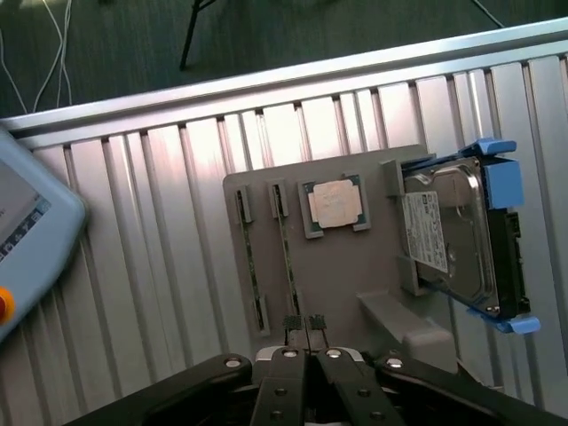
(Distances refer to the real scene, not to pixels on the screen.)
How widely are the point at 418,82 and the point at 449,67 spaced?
0.036m

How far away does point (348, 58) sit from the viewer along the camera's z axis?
0.357 m

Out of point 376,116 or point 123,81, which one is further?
point 123,81

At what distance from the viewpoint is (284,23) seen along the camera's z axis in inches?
46.70

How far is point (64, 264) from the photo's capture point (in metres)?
0.333

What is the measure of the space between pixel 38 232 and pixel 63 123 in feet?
0.376

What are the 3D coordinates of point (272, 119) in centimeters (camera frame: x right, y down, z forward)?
(-1.0, -10.0, 35.8)

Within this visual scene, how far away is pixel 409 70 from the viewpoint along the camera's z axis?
14.12 inches

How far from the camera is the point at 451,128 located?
36.1 centimetres

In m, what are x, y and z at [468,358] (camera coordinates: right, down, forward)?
(0.197, 0.151, 0.369)

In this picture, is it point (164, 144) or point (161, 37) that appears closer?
point (164, 144)

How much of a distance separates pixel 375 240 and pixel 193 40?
1122 mm

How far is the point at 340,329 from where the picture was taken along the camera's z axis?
35.6cm

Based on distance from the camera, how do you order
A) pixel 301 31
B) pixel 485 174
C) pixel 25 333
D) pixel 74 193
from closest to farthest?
pixel 485 174, pixel 74 193, pixel 25 333, pixel 301 31

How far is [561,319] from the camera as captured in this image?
36.9cm

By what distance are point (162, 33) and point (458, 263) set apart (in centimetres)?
128.1

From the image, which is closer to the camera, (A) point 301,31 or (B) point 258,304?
(B) point 258,304

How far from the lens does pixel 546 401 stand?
0.372 m

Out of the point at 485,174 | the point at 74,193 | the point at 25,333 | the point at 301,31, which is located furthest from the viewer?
the point at 301,31

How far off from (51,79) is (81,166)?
3.681 feet

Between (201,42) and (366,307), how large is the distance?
3.805ft

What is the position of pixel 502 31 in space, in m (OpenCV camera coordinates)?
(0.227, -0.192, 0.357)

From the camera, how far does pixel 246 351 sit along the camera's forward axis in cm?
36.2
